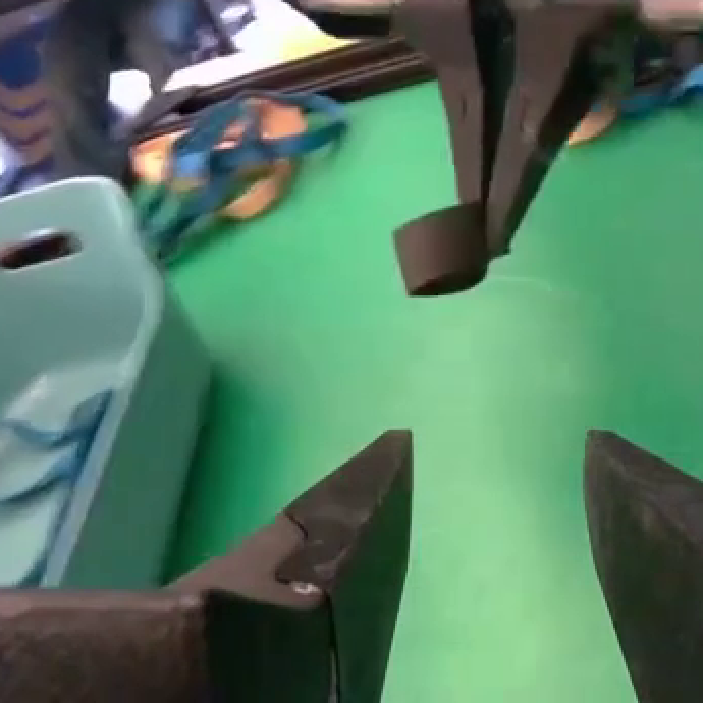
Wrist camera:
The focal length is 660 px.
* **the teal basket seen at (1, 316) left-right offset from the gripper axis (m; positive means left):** +0.275
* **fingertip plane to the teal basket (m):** 0.274
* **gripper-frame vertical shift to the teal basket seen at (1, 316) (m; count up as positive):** -0.063
